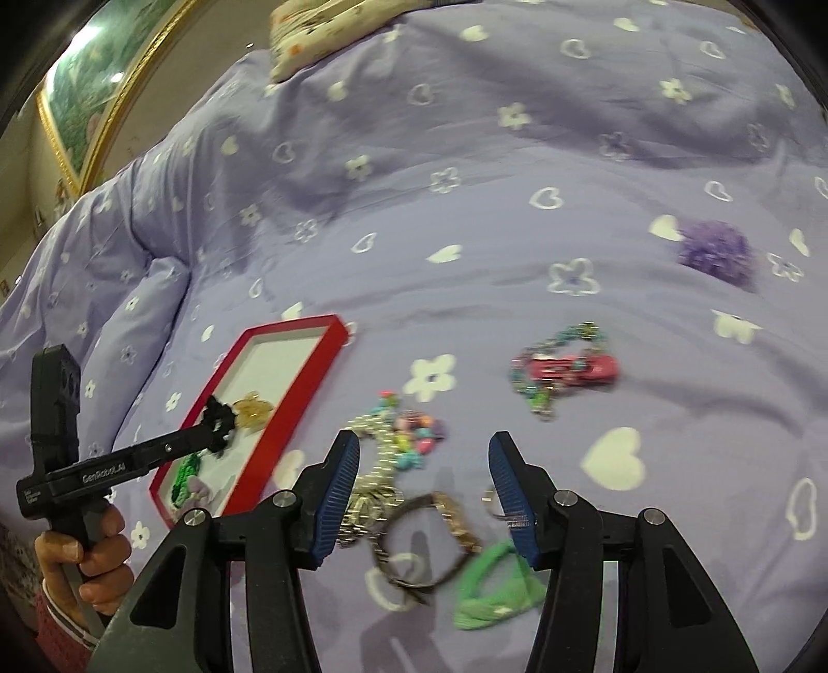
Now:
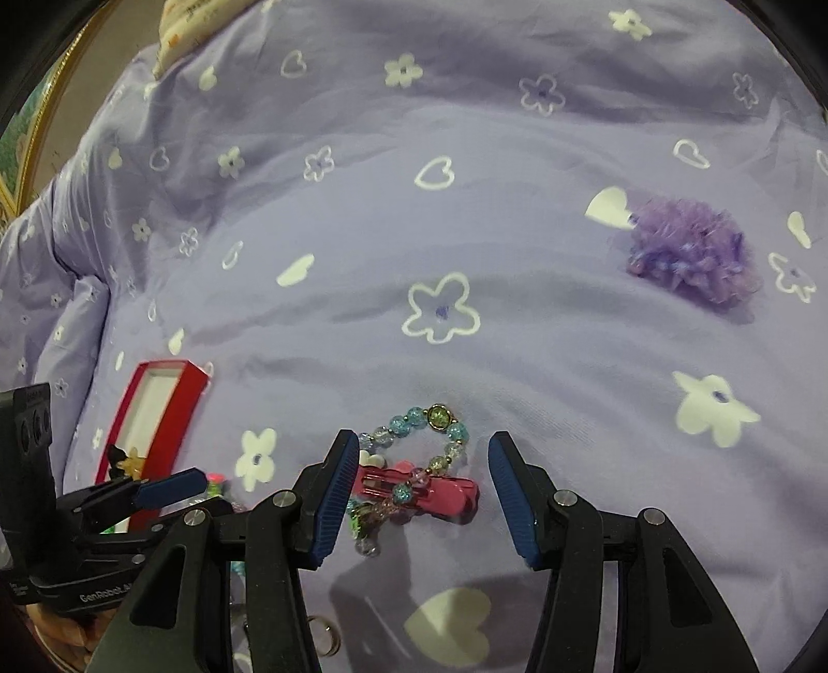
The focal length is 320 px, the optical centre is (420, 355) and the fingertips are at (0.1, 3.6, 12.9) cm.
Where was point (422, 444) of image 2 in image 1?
[579, 347]
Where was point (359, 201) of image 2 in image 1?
[489, 211]
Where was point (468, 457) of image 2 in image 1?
[611, 350]
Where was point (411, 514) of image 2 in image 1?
[574, 390]
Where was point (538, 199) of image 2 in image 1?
[620, 220]
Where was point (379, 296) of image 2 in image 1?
[527, 270]
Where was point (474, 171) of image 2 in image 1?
[574, 199]
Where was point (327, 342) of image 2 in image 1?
[492, 297]
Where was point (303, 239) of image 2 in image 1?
[443, 233]
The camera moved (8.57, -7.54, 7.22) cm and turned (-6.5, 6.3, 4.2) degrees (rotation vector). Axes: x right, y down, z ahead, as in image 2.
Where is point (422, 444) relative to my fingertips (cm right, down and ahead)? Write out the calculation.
Match in image 1: (579, 347)
Lens distortion: small
Without the rotation = (579, 347) rotated by (6.5, -6.3, -4.2) degrees = (536, 302)
Disparity in y = 302 - 444 = -142 px
Pixels from centre = 302 - 355 = -53 px
Depth = (focal length × move down - pixels from centre × move ahead) / disparity = (320 × (-7.54) - (-53) × 7.22) / (-142) = (-2412.8 - (-382.66)) / (-142) = -2030.14 / (-142) = 14.3 cm
Right of the camera = (x - centre x) × depth / focal length = (422 - 420) × 14.3 / 320 = 0.1 cm
Down from the camera = (y - centre y) × depth / focal length = (444 - 355) × 14.3 / 320 = 4.0 cm
From the fingertips = (right, down, depth) - fingertips = (0.1, 4.0, 14.3) - (0.1, 3.6, 12.9) = (0.0, 0.4, 1.4) cm
If I closed now, would that point be between the fingertips? maybe
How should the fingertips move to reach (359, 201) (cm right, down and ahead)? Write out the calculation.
Match in image 1: (489, 211)
Lens distortion: too large to triangulate
Depth ≈ 25.9 cm
Right of the camera ≈ -5.5 cm
Down from the camera ≈ -13.8 cm
From the fingertips = (right, down, depth) - fingertips = (-5.5, -13.8, 25.9) - (0.1, 3.6, 12.9) = (-5.6, -17.4, 13.0) cm
If I closed now, would that point be between the fingertips? no
